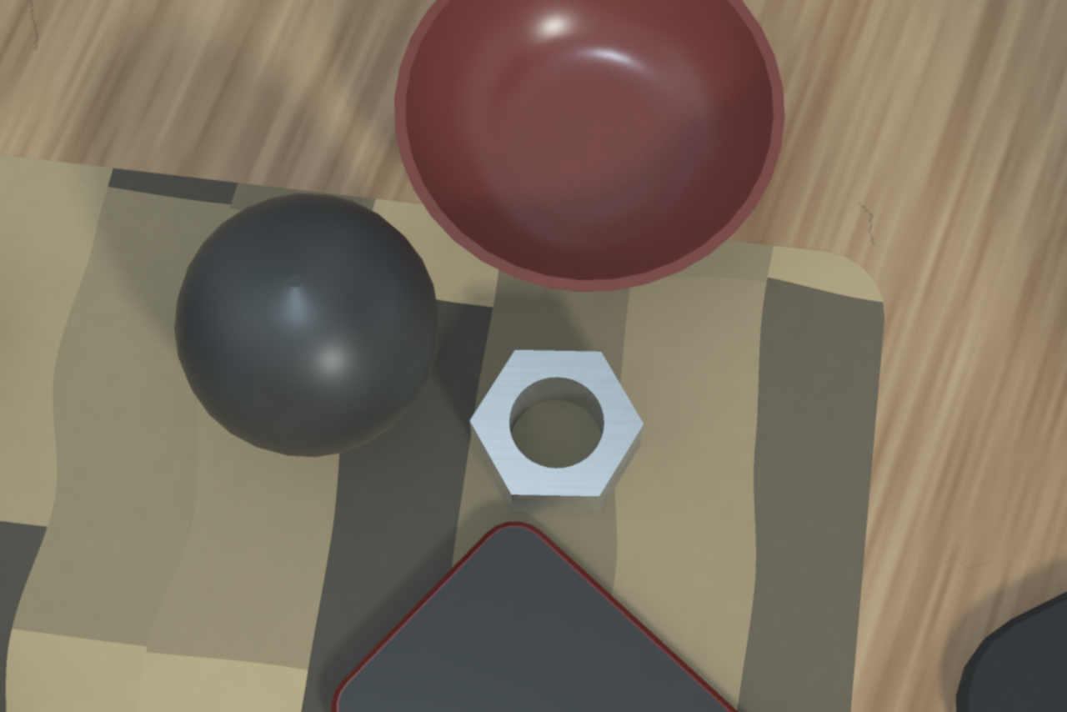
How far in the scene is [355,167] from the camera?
0.653m

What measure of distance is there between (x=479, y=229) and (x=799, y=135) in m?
0.095

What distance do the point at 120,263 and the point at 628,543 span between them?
0.157 meters

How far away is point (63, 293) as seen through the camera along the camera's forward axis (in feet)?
2.106

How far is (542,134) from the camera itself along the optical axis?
0.652 m

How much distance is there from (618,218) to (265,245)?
111 mm

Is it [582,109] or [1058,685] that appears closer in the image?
[1058,685]

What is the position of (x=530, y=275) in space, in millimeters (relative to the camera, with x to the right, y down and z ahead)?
(-1, -21, 611)

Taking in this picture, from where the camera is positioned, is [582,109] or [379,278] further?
[582,109]

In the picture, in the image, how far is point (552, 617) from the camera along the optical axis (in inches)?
23.86

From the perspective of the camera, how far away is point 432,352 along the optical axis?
0.597m

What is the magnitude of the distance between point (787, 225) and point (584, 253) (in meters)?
0.057

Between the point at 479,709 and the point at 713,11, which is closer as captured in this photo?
the point at 479,709

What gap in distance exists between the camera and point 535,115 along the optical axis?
653mm

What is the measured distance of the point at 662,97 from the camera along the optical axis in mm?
655

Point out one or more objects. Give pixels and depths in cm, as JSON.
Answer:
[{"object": "nut", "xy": [568, 384], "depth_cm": 61.8}]

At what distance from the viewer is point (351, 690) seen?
0.600 m

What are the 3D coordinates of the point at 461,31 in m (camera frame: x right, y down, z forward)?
(-0.019, -0.088, 0.644)
